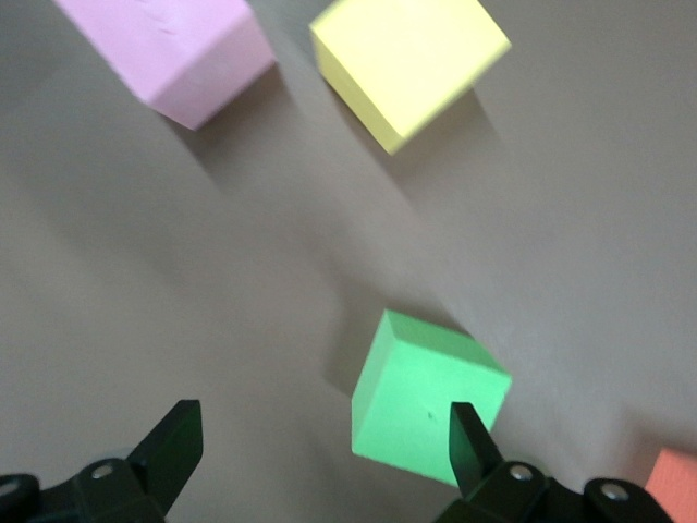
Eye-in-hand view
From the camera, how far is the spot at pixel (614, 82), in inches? Approximately 9.5 in
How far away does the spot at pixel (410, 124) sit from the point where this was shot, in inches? Approximately 7.3 in
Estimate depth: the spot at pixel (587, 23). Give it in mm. Approximately 236 mm
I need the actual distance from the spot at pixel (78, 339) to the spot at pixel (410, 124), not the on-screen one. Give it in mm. Approximately 233 mm
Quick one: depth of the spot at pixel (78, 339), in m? Approximately 0.257 m
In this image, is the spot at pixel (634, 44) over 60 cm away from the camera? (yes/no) No
